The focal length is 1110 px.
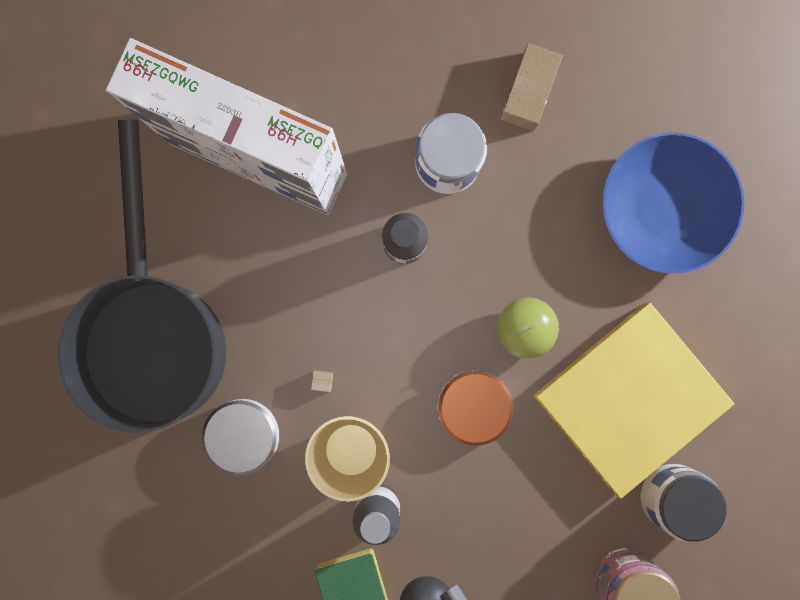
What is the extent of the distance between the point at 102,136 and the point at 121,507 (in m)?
0.43

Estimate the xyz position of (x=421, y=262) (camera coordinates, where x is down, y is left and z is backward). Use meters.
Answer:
(-0.044, -0.025, -1.298)

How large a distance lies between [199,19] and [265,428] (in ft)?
1.59

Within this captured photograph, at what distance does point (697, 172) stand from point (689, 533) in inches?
16.18

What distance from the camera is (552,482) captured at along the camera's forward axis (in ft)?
4.23

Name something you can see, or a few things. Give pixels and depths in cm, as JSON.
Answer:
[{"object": "can", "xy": [240, 437], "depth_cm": 125.6}, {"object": "pot", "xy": [139, 333], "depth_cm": 129.1}]

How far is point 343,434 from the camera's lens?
1287 millimetres

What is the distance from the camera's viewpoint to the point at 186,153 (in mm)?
1302

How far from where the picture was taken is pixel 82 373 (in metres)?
1.26

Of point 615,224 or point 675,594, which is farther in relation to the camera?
point 615,224

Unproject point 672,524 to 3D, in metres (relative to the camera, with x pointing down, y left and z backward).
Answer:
(0.240, -0.292, -1.192)

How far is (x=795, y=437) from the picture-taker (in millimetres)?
1291

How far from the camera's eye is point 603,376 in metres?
1.26

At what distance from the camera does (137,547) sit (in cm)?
128.7

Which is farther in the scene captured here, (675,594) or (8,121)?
(8,121)

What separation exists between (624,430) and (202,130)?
58.2 centimetres

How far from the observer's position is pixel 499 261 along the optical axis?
1298 millimetres
